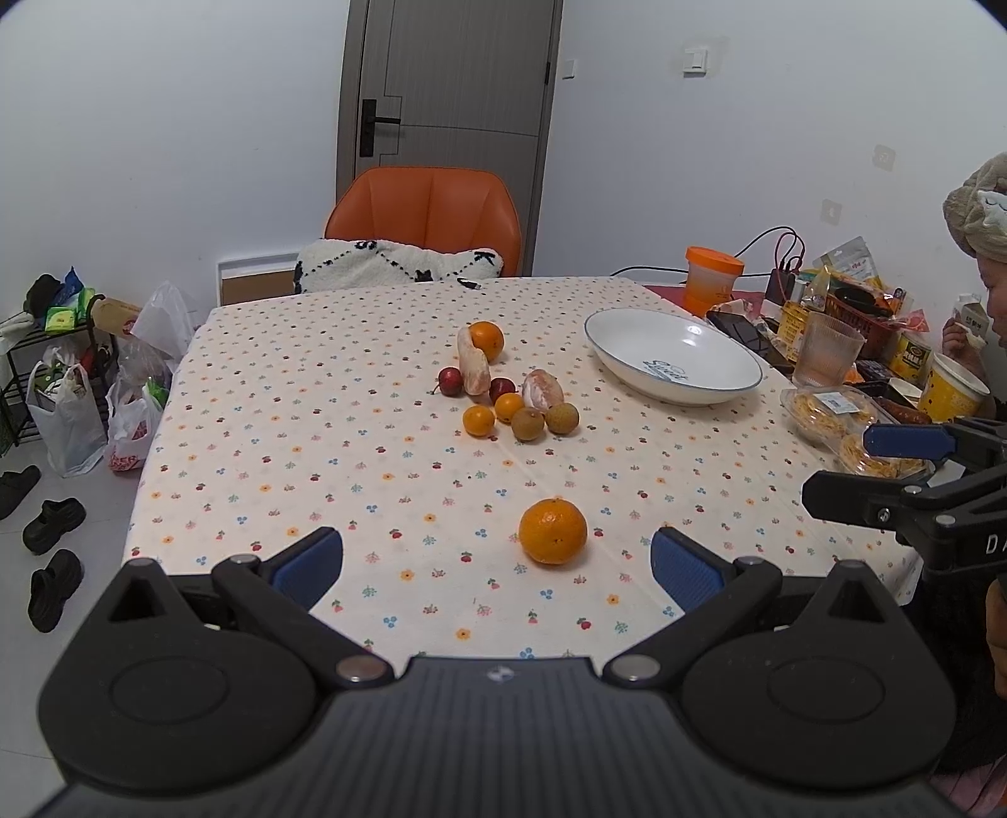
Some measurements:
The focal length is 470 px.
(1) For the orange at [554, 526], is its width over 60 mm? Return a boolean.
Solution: false
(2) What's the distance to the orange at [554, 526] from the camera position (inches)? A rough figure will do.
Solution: The depth is 10 in.
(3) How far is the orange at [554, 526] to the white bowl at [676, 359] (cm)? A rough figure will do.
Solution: The distance is about 36 cm.
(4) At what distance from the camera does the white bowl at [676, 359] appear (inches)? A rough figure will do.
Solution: Depth: 21 in.
